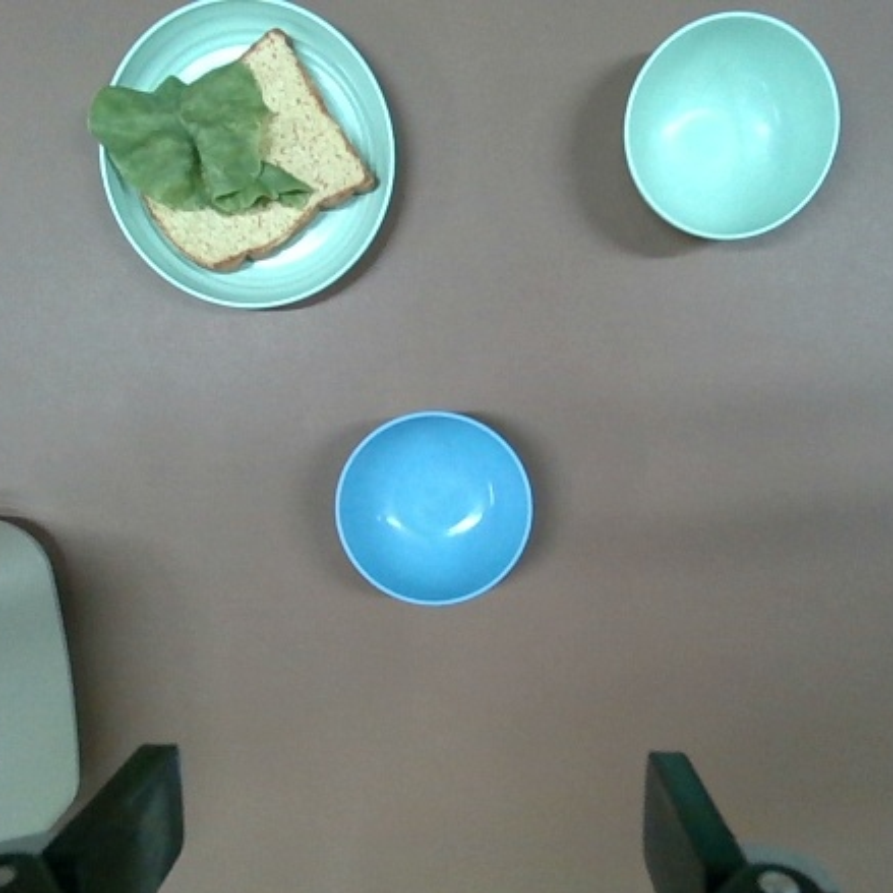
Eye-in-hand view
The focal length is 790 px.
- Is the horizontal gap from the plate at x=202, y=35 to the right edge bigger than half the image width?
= yes
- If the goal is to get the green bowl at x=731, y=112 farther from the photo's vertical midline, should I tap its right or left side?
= left
